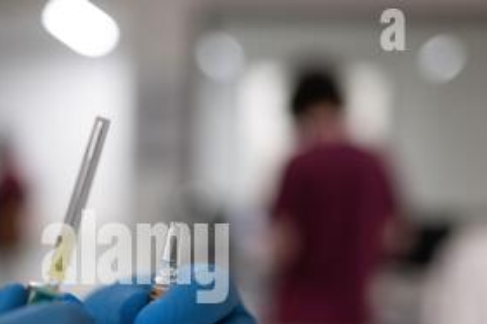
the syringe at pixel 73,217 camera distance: 0.463 m
